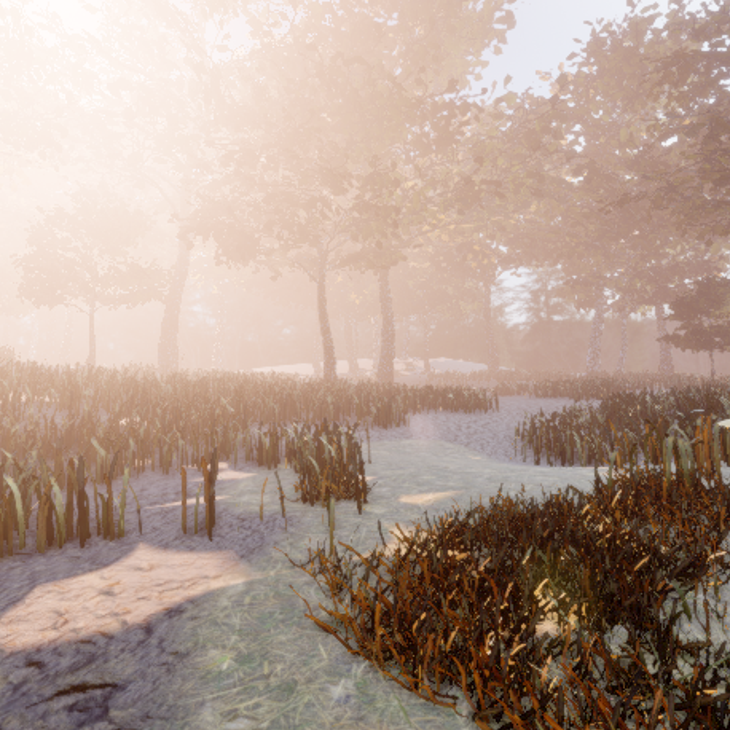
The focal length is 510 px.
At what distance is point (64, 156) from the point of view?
116ft

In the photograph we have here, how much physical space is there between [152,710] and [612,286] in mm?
55144

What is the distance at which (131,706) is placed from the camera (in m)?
3.45

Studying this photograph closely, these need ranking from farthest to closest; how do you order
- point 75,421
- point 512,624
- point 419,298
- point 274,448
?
point 419,298, point 75,421, point 274,448, point 512,624

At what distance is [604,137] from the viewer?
49795 mm

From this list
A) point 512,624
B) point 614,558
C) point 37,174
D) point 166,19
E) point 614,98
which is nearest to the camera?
point 512,624

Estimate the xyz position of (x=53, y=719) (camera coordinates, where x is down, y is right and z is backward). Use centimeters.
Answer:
(226, -201, -334)

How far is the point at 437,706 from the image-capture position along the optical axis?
3425 mm

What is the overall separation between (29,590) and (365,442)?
505 inches

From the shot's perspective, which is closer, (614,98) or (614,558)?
(614,558)

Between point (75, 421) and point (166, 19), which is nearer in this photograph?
point (75, 421)

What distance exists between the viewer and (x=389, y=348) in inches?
1707

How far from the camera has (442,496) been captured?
8863mm

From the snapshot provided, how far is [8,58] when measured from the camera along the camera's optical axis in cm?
2434

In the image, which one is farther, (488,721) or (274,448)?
(274,448)

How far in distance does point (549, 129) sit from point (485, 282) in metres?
26.8

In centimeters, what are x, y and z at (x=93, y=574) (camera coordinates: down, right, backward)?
(238, -313, -587)

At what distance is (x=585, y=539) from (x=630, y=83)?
181 ft

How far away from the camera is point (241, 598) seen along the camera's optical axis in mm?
5076

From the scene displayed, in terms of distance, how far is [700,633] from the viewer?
4.27m

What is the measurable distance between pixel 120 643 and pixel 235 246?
1182 inches

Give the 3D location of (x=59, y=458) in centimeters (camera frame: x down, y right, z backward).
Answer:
(184, -615, -1010)

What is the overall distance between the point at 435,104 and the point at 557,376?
96.4 feet
